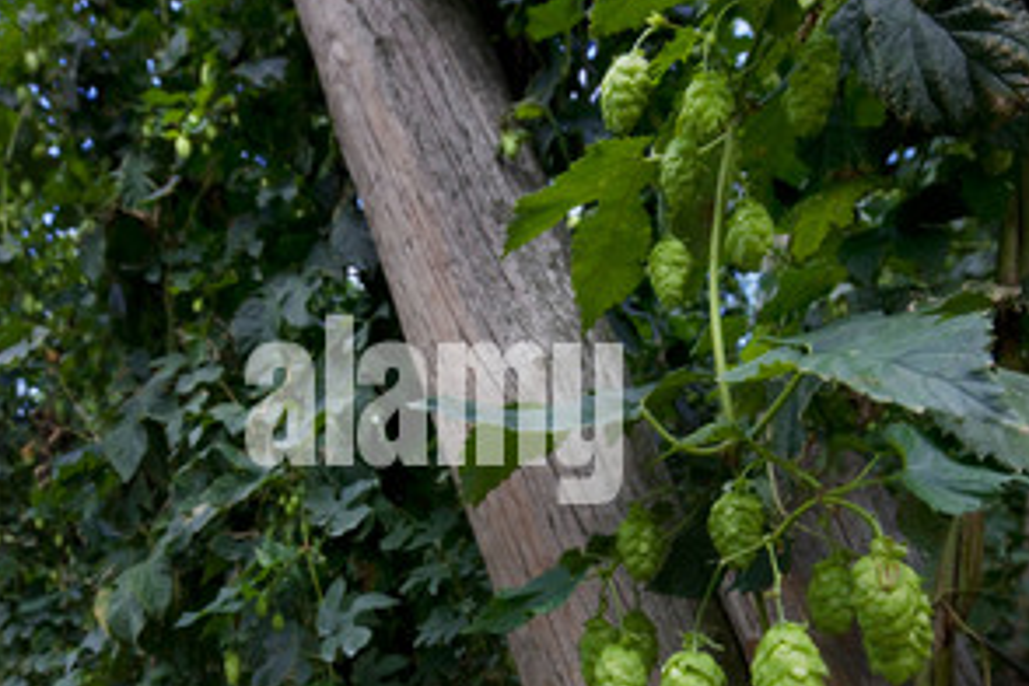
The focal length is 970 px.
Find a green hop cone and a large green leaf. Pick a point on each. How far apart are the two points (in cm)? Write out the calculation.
Green hop cone: pixel (890, 610), depth ~ 32.3 cm
Large green leaf: pixel (897, 362), depth ~ 32.0 cm
Gap in the image plane ~ 8.3 cm
Depth gap = 32.3 - 32.0 = 0.3 cm
Total distance = sqrt(gap in the image plane**2 + depth gap**2) = sqrt(8.3**2 + 0.3**2) = 8.3 cm
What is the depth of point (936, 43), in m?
0.363
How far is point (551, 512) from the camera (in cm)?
46.8
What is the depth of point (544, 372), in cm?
47.5
